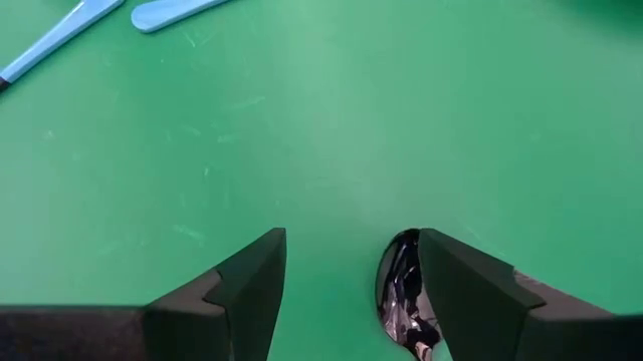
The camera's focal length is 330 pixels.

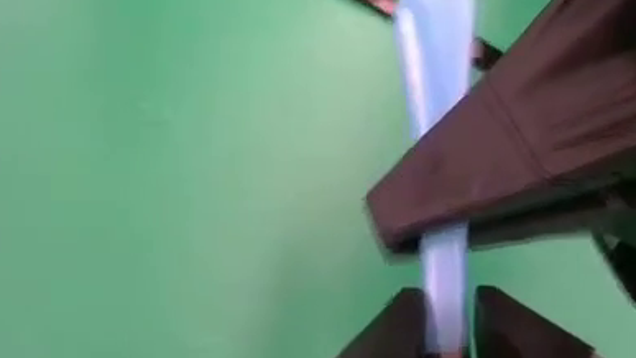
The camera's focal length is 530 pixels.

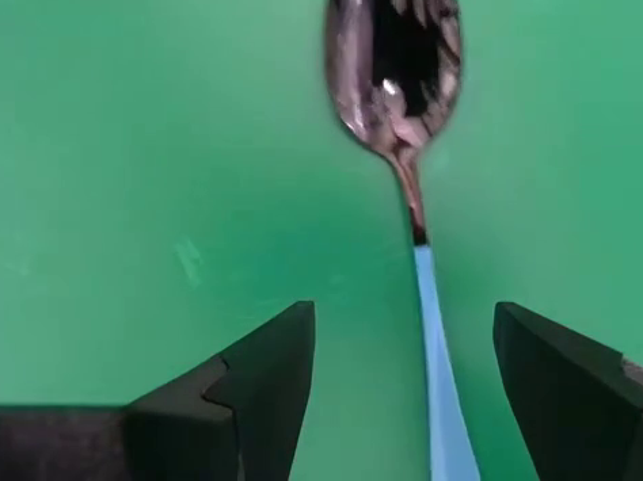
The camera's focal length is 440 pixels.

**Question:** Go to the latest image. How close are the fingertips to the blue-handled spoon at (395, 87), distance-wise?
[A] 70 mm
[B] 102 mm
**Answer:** A

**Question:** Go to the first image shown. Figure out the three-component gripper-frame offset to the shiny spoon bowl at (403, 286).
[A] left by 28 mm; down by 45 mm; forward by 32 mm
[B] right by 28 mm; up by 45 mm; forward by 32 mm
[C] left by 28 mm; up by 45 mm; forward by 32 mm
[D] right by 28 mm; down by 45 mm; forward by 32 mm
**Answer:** D

